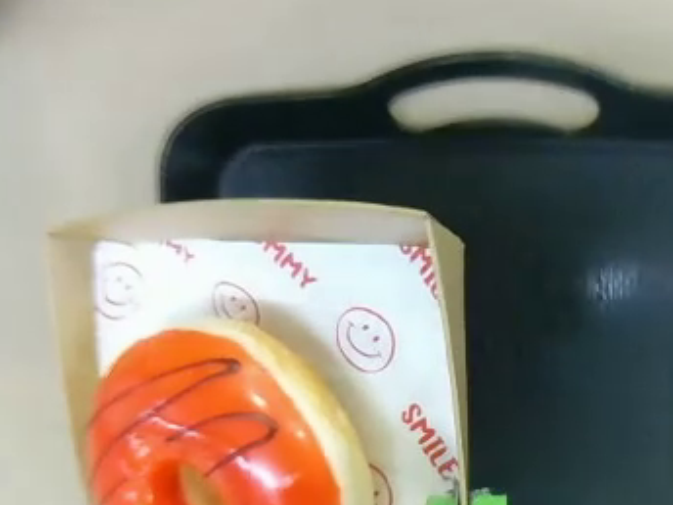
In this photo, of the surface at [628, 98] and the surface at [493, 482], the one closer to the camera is the surface at [628, 98].
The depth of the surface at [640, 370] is 11.1 inches.
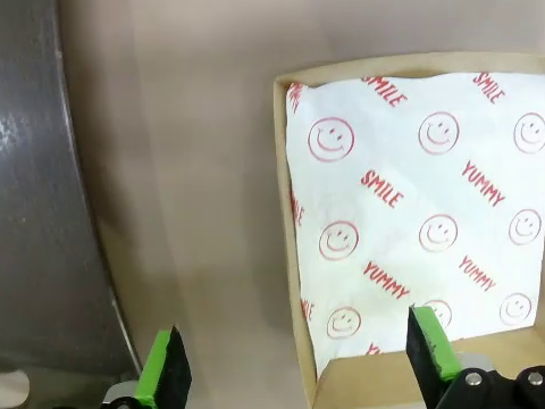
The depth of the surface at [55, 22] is 5.9 inches.
